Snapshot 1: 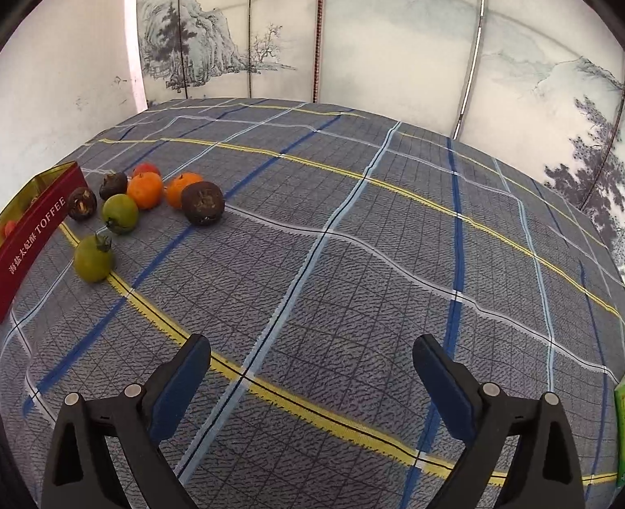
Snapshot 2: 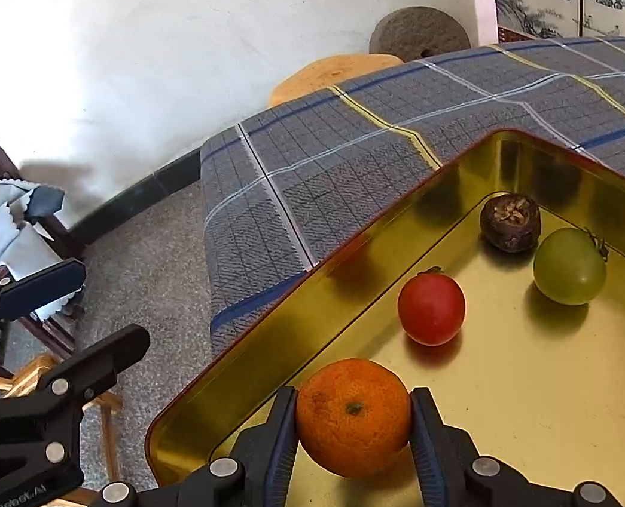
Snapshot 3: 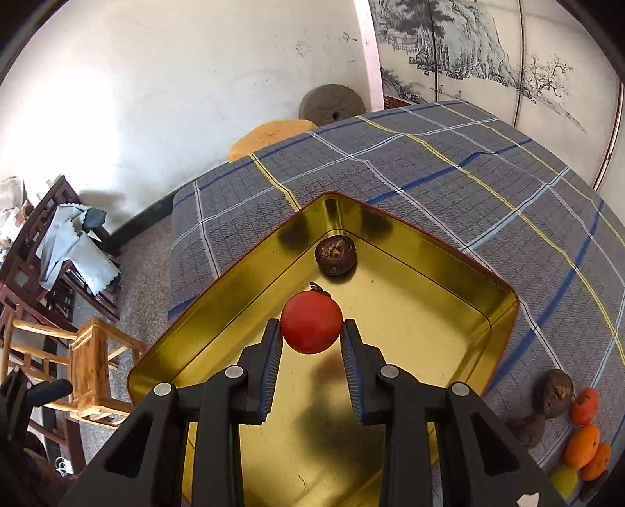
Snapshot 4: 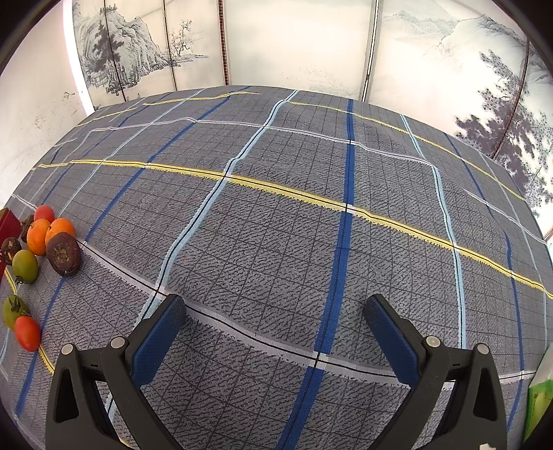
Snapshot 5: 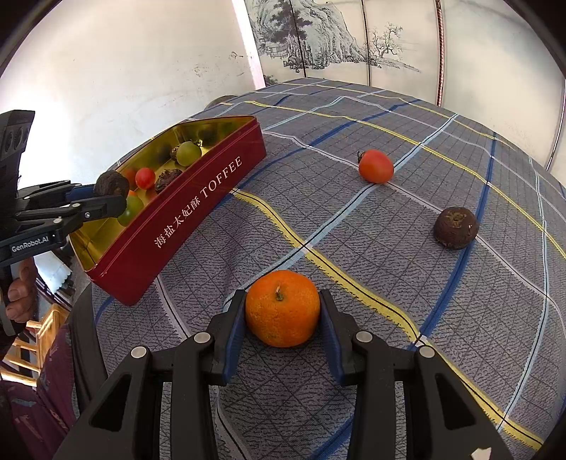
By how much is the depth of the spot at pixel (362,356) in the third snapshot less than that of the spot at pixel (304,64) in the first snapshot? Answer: 63.7 cm
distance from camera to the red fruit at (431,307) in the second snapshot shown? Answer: 14.2 cm
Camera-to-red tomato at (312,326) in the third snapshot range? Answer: 10.7 cm
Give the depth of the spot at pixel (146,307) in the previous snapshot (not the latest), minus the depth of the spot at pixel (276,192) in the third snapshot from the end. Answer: -17.6 cm
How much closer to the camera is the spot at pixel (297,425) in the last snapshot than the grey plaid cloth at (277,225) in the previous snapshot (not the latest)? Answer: 6.5 cm
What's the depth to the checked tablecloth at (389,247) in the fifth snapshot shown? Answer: 14.2 cm
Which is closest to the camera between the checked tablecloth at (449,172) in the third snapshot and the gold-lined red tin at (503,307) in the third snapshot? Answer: the gold-lined red tin
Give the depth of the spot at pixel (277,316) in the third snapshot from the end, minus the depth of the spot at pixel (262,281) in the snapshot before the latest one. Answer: 7.5 cm
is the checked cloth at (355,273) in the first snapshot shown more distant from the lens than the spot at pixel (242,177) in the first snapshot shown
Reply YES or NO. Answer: NO
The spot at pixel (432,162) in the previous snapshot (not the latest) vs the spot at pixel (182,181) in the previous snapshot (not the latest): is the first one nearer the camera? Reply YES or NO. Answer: NO
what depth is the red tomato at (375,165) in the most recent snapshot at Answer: 17.2 cm
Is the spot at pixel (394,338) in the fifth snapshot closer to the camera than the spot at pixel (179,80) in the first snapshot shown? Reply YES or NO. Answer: YES
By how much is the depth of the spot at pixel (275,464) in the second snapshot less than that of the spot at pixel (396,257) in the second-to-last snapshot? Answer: 5.4 cm
